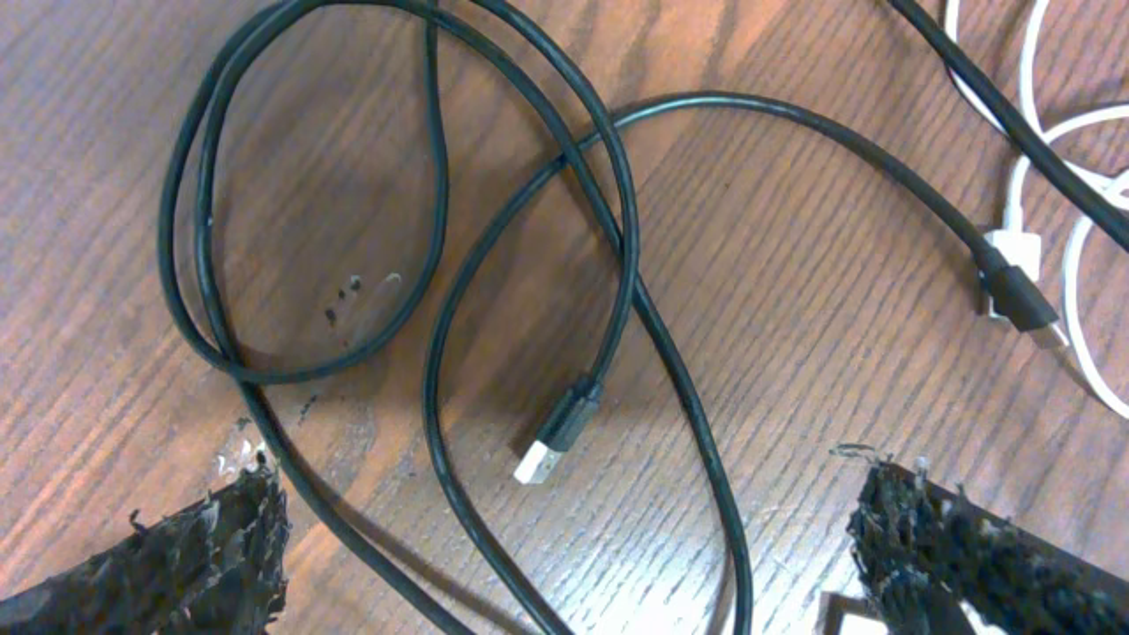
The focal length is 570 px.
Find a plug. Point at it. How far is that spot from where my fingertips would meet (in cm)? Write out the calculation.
Where the fingertips would meet: pixel (558, 525), depth ≈ 9.5 cm
Plug: pixel (577, 404), depth ≈ 16.1 cm
Ahead = object depth − fingertip depth = 16.1 − 9.5 = 6.6 cm
Right of the fingertips ≈ 0.5 cm
Down from the fingertips ≈ -1.0 cm
Straight-line distance = √(ahead² + right² + down²) = √(6.6² + 0.5² + (-1.0)²) = 6.7 cm
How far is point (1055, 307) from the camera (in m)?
0.168
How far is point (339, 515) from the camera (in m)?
0.171
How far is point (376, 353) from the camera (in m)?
0.177
